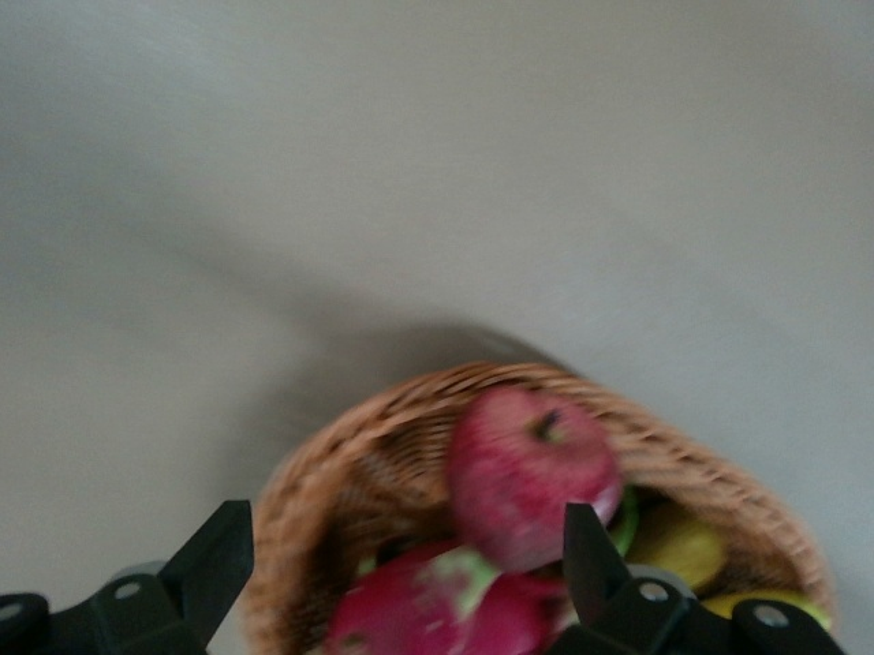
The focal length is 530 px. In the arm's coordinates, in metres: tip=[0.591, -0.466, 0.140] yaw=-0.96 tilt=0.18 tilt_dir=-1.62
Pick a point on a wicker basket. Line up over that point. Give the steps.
Wicker basket: at (362, 485)
Spot straight below the gripper: (387, 392)
Gap right in the picture ≈ -0.016 m
Gap up in the picture ≈ -0.042 m
Picture right, in the arm's axes = (cos(yaw), sin(yaw)) = (cos(-0.96), sin(-0.96)) = (0.574, -0.819)
Picture up, in the arm's axes = (-sin(yaw), cos(yaw)) = (0.819, 0.574)
Move = gap right × picture right + gap up × picture up = -0.016 × (0.574, -0.819) + (-0.042) × (0.819, 0.574) = (-0.044, -0.011) m
New position = tip + move = (0.591, -0.466) + (-0.044, -0.011) = (0.547, -0.477) m
Distance to move = √((-0.044)² + (-0.011)²) = 0.045 m
Lined up already (within 0.02 m)? 0.045 ≥ 0.02, so no
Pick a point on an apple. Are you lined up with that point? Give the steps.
Apple: at (529, 453)
Spot straight below the gripper: (387, 392)
Gap right in the picture ≈ 0.058 m
Gap up in the picture ≈ -0.004 m
Picture right, in the arm's axes = (cos(yaw), sin(yaw)) = (cos(-0.96), sin(-0.96)) = (0.574, -0.819)
Picture up, in the arm's axes = (-sin(yaw), cos(yaw)) = (0.819, 0.574)
Move = gap right × picture right + gap up × picture up = 0.058 × (0.574, -0.819) + (-0.004) × (0.819, 0.574) = (0.030, -0.050) m
New position = tip + move = (0.591, -0.466) + (0.030, -0.050) = (0.621, -0.516) m
Distance to move = √(0.030² + (-0.050)²) = 0.058 m
Lined up (within 0.02 m)? 0.058 ≥ 0.02, so no
